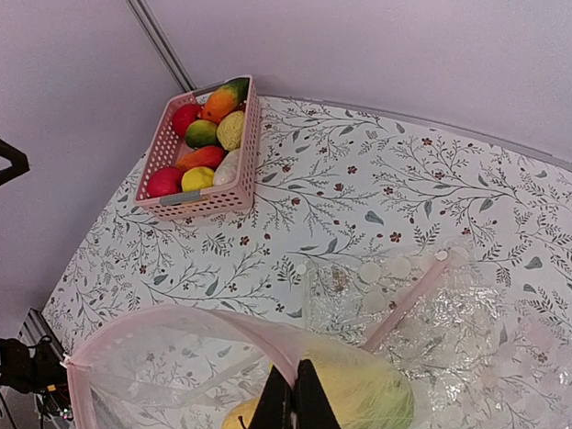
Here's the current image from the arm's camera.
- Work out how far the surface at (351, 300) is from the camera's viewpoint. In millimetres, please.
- 406 millimetres
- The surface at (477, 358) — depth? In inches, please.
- 12.4 inches
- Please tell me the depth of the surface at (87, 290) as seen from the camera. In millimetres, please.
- 546 millimetres
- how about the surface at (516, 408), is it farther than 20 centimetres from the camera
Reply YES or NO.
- YES
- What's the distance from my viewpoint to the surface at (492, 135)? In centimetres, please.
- 47.5 centimetres
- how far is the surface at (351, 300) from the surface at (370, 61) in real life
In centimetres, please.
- 40.2 centimetres
